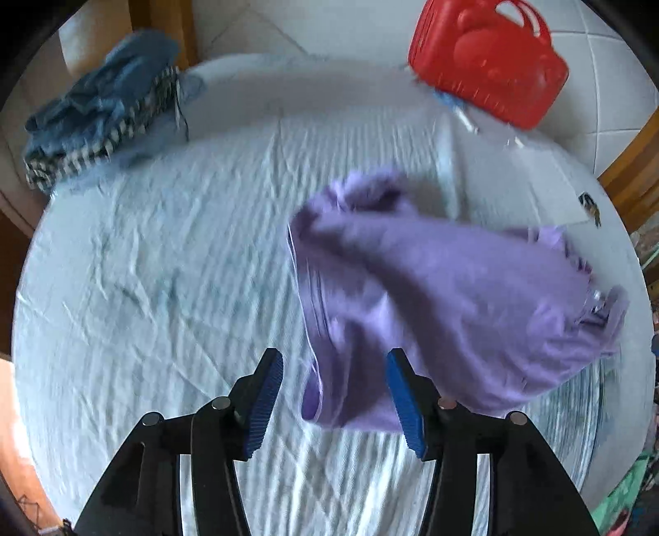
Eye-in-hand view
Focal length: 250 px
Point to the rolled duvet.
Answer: No rolled duvet in this image
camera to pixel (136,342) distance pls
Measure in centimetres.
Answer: About 16.9 cm
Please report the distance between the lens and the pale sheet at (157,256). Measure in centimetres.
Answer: About 19.8 cm
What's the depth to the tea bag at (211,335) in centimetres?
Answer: Not in frame
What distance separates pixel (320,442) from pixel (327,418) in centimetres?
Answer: About 2.7 cm
